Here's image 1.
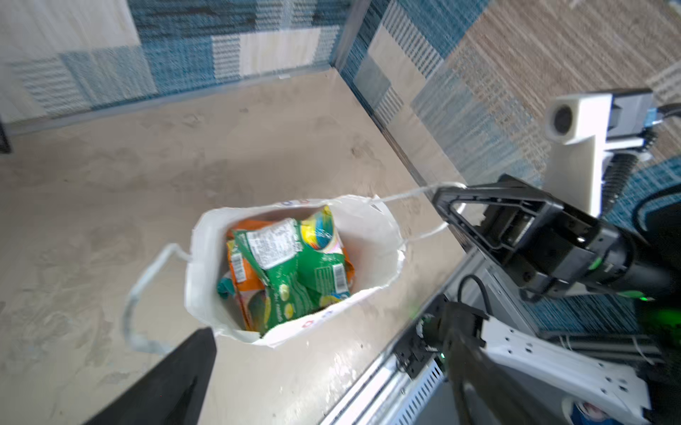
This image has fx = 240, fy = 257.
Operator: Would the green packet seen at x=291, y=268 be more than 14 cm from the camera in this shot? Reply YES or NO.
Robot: YES
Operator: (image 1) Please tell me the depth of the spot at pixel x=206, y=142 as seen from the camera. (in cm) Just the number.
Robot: 55.8
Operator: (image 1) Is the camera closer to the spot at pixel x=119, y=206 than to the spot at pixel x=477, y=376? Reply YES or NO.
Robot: NO
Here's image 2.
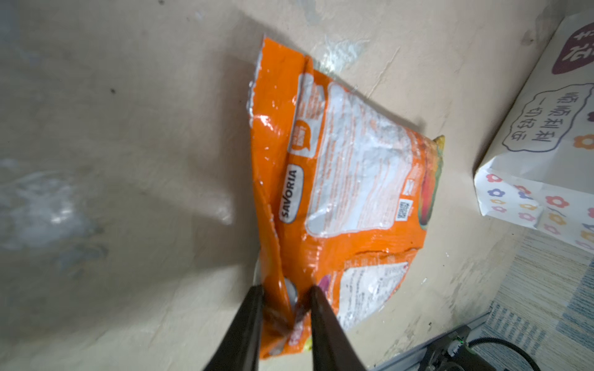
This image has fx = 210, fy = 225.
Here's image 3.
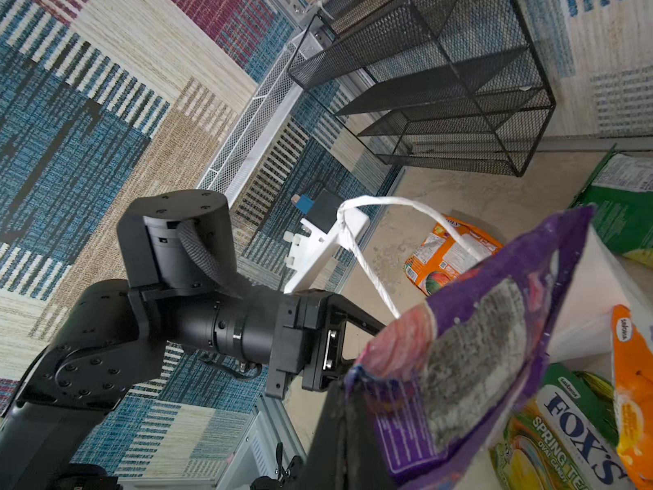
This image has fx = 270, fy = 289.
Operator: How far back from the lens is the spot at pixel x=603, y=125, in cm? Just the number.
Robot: 40.9
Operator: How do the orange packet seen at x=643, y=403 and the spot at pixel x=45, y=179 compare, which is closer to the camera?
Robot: orange packet seen at x=643, y=403
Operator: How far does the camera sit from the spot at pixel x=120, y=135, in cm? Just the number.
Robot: 51.2
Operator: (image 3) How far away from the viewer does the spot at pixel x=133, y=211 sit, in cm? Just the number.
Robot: 19.0
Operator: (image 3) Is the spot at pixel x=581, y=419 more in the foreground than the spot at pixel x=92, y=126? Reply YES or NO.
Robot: YES
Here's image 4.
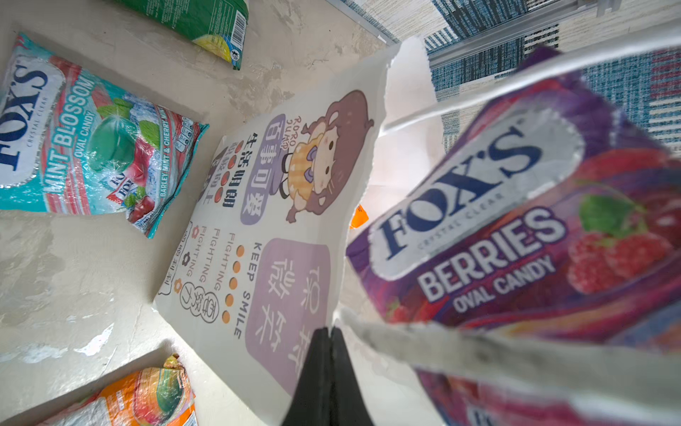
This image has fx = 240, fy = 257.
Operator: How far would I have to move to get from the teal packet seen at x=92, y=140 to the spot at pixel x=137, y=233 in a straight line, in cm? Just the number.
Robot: 9.9
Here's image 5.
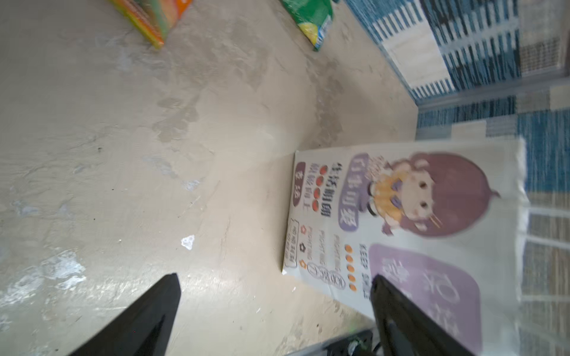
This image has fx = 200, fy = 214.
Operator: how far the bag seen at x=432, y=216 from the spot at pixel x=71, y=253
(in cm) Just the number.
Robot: 33.5
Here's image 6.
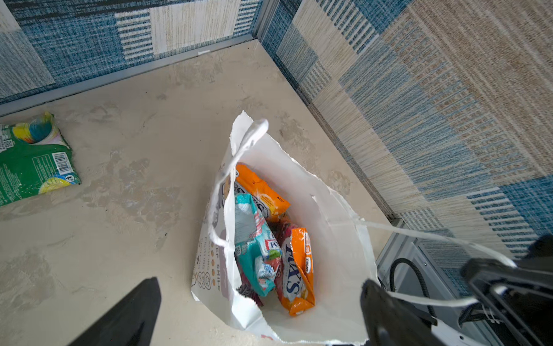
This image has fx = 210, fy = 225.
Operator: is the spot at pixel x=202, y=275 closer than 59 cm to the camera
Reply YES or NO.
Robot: YES
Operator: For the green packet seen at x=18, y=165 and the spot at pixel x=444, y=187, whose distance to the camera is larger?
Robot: spot at pixel x=444, y=187
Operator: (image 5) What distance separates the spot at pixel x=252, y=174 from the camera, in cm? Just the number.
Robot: 31.5
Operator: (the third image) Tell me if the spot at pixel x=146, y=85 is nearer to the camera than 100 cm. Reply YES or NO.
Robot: YES
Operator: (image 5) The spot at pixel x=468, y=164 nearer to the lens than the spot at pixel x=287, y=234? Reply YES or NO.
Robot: YES
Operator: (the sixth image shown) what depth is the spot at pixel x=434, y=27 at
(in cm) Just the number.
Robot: 43.4
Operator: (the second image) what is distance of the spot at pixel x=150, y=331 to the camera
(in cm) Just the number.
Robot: 9.6
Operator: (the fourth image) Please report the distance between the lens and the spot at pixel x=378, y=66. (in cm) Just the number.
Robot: 11.5
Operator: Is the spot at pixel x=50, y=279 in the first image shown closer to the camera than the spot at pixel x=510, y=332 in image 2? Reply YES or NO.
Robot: YES
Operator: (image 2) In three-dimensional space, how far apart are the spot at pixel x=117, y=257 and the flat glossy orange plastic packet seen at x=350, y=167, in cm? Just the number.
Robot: 10.0
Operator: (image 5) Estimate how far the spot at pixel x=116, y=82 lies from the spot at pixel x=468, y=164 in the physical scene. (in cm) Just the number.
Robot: 33.8
